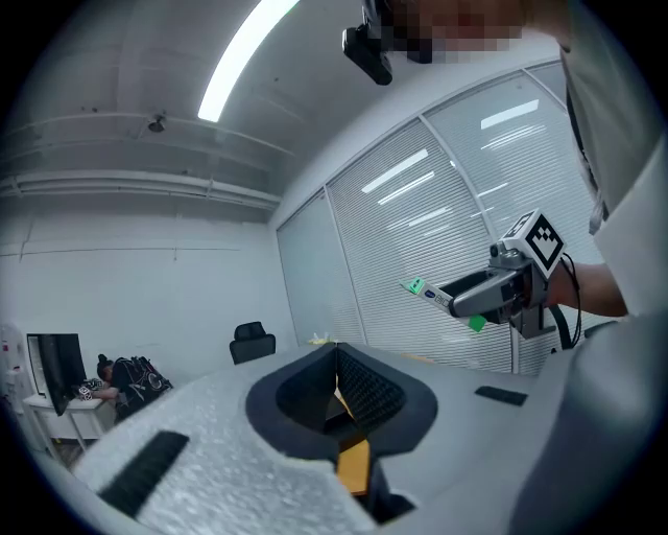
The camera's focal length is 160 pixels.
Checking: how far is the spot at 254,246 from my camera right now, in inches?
86.6 inches

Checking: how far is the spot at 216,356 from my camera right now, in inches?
56.7 inches

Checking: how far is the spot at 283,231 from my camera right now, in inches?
84.1 inches

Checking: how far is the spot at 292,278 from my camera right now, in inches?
78.8 inches

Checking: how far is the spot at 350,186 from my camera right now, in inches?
54.0 inches

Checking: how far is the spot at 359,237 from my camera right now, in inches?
52.2 inches

